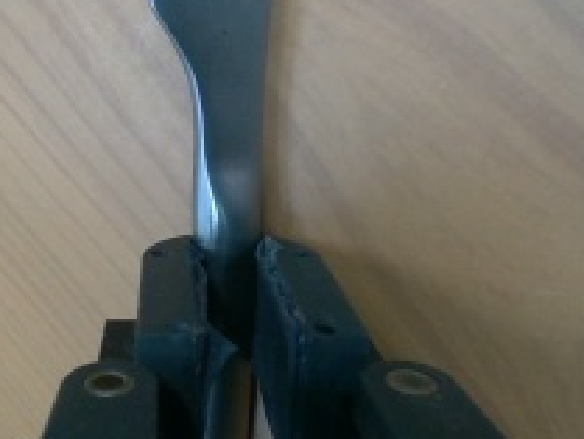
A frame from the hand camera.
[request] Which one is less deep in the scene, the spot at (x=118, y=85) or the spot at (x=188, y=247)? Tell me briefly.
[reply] That's the spot at (x=188, y=247).
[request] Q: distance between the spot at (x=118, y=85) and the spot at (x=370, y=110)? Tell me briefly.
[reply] About 0.047 meters.
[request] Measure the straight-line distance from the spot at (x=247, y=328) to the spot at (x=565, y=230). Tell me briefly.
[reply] Straight line: 0.049 meters.
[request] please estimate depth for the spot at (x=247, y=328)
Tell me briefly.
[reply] Approximately 0.094 meters.
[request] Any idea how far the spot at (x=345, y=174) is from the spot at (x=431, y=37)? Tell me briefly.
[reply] That's roughly 0.024 meters.
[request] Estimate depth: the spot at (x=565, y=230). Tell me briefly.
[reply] About 0.098 meters from the camera.
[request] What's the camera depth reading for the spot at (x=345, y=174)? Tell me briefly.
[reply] 0.105 meters.
